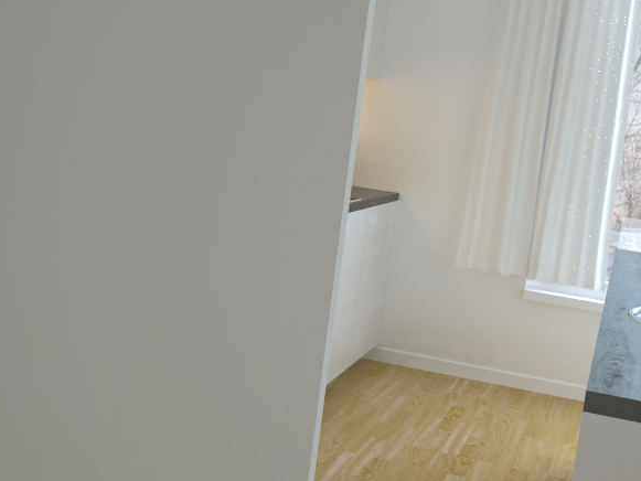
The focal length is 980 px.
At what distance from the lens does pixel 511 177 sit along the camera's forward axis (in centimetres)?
504

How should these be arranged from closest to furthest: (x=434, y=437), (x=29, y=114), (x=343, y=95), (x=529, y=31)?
1. (x=343, y=95)
2. (x=29, y=114)
3. (x=434, y=437)
4. (x=529, y=31)

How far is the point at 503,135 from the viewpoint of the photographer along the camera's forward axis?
5.07 meters

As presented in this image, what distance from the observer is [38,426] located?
106 centimetres

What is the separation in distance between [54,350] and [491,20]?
14.5ft

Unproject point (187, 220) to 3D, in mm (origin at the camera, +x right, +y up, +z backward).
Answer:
(-132, 21, -982)

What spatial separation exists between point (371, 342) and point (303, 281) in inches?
172

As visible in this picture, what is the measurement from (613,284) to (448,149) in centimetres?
229

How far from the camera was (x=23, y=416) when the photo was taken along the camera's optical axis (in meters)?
1.06

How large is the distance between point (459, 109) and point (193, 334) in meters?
4.37

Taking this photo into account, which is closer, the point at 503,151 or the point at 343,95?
the point at 343,95

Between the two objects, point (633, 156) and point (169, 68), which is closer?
point (169, 68)

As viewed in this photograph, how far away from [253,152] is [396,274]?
4.48 meters

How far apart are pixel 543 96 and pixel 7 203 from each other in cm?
426

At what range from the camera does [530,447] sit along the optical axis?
4.31 metres

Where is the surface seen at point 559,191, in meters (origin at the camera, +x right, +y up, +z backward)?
(1.24, 0.25, -4.96)

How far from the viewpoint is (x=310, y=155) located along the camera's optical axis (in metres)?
0.93

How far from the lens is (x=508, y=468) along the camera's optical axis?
403 cm

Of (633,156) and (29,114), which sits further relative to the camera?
(633,156)

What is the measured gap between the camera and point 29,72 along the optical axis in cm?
102

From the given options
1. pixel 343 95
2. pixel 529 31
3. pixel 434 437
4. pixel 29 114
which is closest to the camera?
pixel 343 95

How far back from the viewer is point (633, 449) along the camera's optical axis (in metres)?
1.74

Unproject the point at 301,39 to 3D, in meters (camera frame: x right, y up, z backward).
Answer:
(-0.02, 0.19, -0.93)
